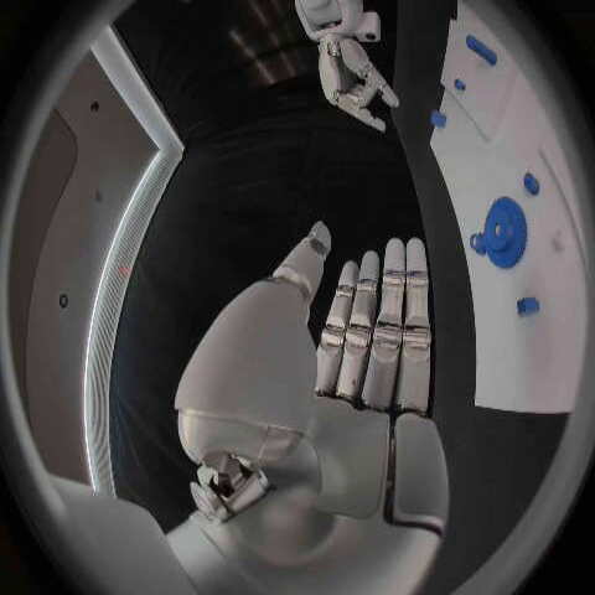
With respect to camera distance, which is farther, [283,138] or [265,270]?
[283,138]

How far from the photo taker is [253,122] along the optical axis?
1.051 m

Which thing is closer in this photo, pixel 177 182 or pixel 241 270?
pixel 241 270

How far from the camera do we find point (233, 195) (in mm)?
817

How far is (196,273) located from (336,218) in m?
0.640

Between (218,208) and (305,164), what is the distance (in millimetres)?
494

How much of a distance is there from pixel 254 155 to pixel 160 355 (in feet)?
3.308

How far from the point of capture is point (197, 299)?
0.649 m

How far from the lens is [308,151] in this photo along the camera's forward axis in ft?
2.751

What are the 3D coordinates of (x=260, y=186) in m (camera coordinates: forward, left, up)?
(0.808, 0.208, 0.463)

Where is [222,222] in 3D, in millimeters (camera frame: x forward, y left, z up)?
(766, 386, 299)

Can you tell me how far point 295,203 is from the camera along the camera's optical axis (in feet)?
2.422

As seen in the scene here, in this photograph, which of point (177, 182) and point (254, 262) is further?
point (177, 182)

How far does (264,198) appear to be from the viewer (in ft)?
2.552

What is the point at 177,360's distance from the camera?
1.876ft

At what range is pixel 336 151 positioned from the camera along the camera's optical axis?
805mm

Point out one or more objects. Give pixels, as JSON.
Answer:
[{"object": "gear", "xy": [505, 231]}, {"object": "board", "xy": [496, 336]}]

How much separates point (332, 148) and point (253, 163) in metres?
0.465
